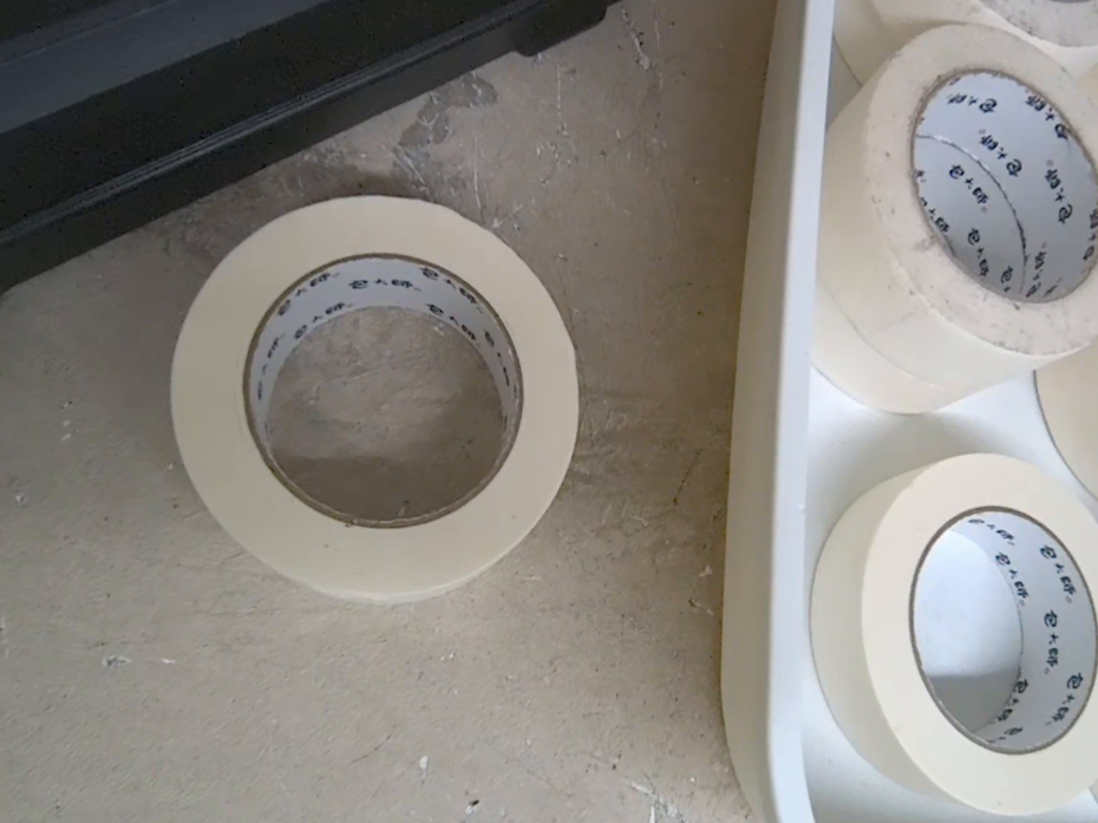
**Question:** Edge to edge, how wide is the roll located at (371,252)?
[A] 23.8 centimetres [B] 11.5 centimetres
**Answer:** [B] 11.5 centimetres

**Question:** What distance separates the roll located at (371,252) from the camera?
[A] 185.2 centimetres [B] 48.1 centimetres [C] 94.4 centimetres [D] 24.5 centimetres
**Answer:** [D] 24.5 centimetres

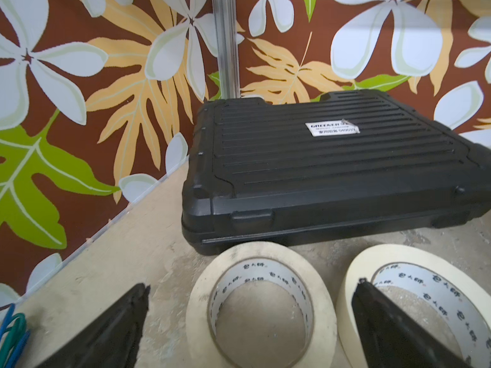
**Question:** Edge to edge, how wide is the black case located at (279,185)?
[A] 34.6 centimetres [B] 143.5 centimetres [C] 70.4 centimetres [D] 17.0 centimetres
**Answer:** [A] 34.6 centimetres

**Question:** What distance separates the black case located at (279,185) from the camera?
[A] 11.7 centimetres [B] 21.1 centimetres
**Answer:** [B] 21.1 centimetres

